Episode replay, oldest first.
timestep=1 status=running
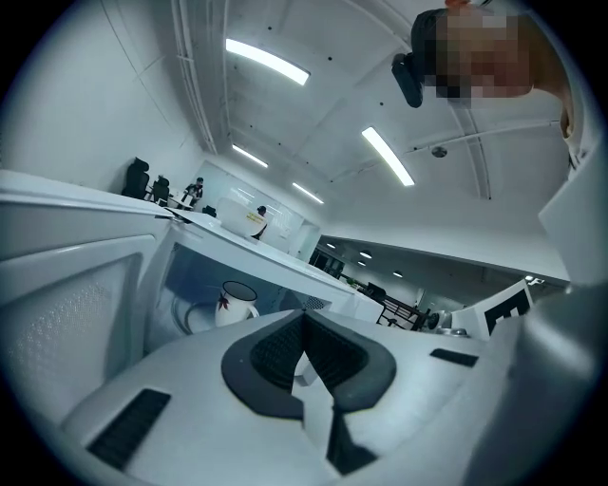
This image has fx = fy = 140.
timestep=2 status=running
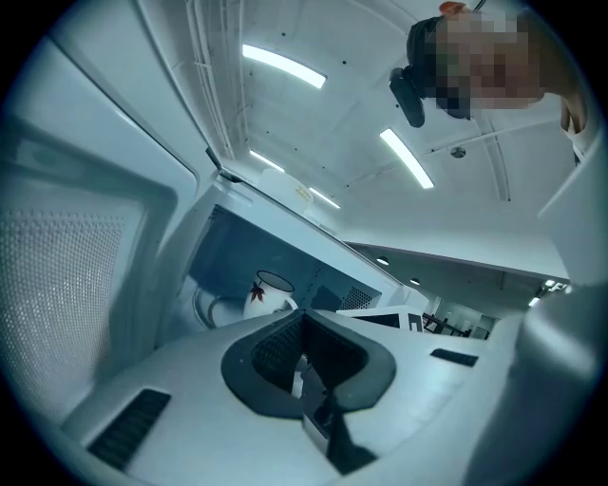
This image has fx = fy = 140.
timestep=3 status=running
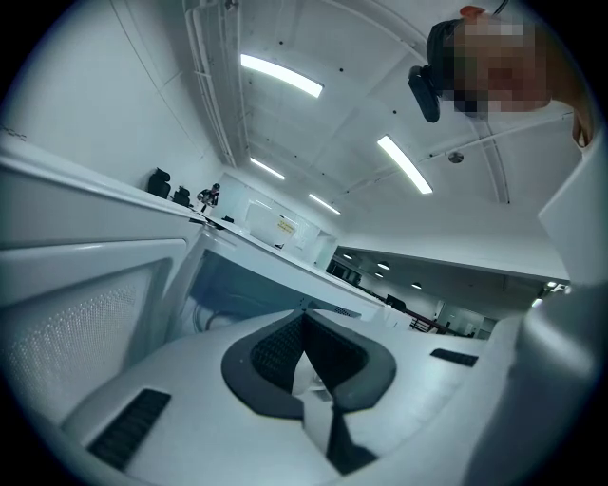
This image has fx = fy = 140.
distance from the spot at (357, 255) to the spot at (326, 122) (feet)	15.0
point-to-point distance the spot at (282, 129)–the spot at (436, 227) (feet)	14.7
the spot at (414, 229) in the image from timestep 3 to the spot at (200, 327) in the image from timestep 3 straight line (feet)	13.0
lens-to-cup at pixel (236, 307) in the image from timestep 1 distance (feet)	0.8
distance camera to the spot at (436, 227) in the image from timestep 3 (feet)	8.0
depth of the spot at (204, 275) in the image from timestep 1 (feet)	1.2
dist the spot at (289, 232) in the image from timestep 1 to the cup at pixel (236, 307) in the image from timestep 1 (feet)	16.9
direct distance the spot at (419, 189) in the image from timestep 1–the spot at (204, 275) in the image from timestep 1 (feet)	13.0
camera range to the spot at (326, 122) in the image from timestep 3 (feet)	8.4
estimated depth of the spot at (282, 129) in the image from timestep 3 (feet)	10.9
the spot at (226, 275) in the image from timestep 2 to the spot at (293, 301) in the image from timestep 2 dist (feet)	0.7
